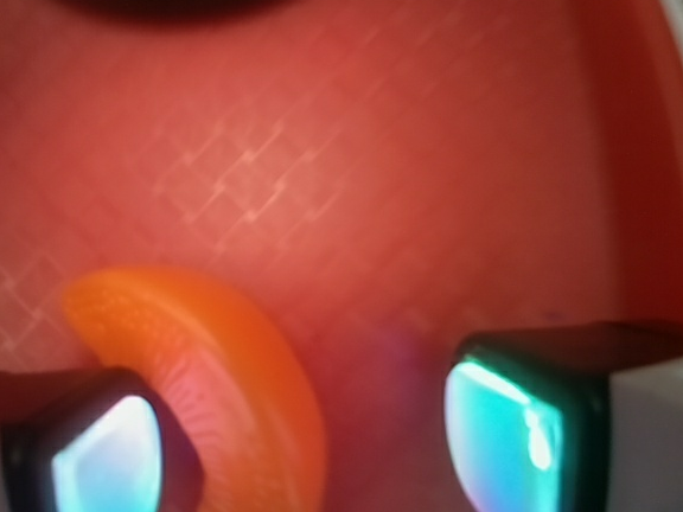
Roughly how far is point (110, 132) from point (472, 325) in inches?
3.38

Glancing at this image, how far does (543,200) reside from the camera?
0.089 meters

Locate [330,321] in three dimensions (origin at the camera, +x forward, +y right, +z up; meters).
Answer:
(0.080, -0.002, -0.013)

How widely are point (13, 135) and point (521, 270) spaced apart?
11.2 cm

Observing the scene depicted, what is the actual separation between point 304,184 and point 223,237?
0.020m

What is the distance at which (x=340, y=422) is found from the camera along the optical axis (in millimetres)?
78

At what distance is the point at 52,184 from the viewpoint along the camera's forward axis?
7.3 centimetres

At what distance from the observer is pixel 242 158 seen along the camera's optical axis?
0.262 feet

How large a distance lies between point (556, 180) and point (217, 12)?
84 mm

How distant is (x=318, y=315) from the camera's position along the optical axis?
79 millimetres

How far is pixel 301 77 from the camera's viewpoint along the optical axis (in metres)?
0.083

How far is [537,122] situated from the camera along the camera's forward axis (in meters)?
0.090

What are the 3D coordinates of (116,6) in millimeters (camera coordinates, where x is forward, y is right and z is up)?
(78, -49, 55)

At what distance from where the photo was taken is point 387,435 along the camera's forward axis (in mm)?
80

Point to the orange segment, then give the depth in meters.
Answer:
(215, 368), 0.063 meters
